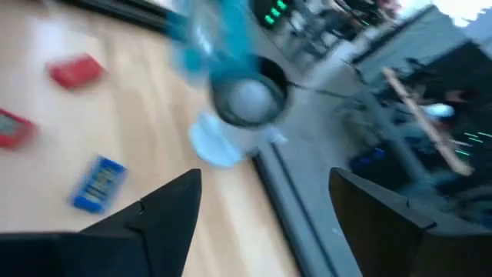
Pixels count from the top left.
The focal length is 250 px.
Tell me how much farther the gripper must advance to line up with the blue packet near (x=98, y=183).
6.2 in

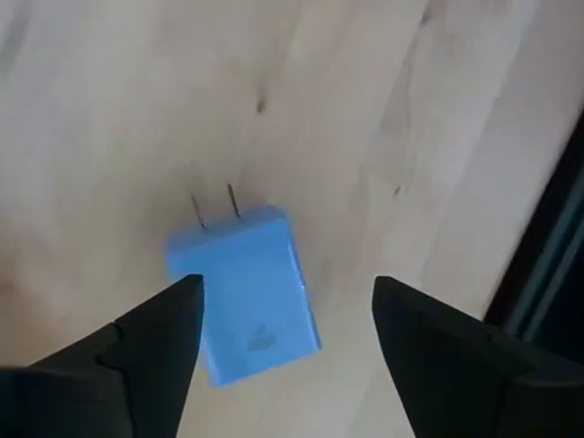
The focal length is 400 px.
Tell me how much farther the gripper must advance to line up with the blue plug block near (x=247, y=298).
1.2 in

